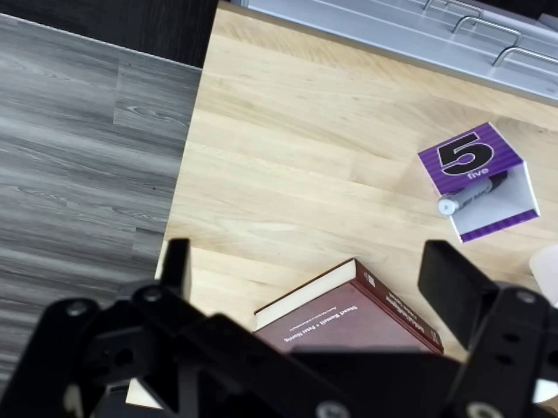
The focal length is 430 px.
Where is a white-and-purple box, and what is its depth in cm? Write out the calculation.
Pixel: (471, 157)
Edge pixels: (461, 134), (503, 229)
Span in the image = √((503 − 461)² + (229 − 134)²) = 104 px
Actual span ≈ 11.2 cm
Depth = focal length × actual span / span in the image = 430 × 11.2 / 104 = 46.3 cm
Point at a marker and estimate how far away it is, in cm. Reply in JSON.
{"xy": [453, 202], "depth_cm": 41.6}
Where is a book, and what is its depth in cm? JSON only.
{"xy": [342, 311], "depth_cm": 61.8}
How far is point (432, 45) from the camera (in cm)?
55.3
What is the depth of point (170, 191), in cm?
163.0
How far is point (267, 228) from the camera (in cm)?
58.3
